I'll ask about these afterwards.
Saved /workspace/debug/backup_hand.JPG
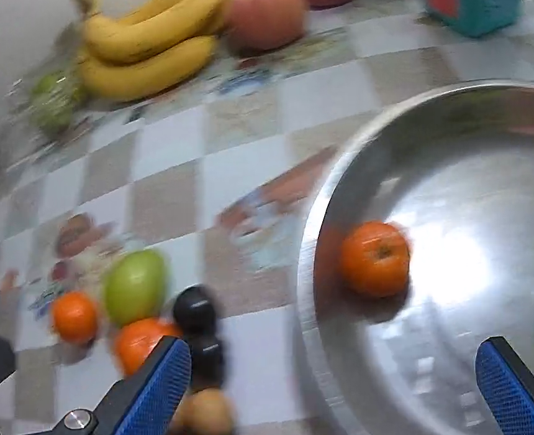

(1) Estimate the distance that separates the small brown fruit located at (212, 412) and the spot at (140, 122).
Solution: 267 millimeters
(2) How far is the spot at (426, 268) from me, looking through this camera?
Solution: 185 millimeters
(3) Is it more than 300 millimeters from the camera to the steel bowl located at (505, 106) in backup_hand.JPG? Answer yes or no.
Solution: no
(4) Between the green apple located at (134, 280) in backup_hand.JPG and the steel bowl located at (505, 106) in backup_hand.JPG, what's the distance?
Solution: 243 millimeters
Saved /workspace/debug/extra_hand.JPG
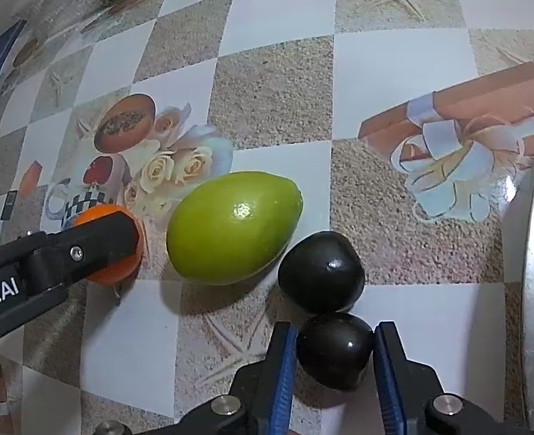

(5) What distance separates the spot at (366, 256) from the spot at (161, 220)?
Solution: 102 millimeters
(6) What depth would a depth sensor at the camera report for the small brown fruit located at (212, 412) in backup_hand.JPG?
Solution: 168 millimeters
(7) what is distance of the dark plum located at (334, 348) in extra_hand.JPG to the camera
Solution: 112 millimeters
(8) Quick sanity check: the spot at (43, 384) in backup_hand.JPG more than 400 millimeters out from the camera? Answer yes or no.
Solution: no
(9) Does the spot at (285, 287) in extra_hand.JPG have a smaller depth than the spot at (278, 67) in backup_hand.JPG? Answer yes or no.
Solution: yes
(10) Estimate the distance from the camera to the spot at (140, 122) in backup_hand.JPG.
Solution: 340 millimeters
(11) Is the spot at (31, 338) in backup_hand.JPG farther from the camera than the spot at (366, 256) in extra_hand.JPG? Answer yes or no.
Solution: yes
